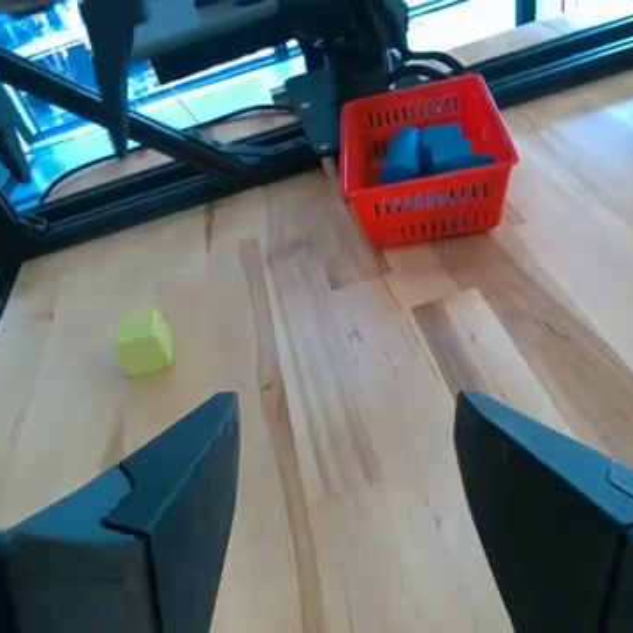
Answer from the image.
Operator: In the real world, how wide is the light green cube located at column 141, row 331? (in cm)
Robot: 3 centimetres
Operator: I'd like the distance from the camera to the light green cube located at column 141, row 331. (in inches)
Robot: 14 inches
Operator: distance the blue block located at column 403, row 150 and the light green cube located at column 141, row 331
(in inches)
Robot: 10 inches
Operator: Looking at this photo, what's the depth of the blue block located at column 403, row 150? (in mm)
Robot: 445 millimetres
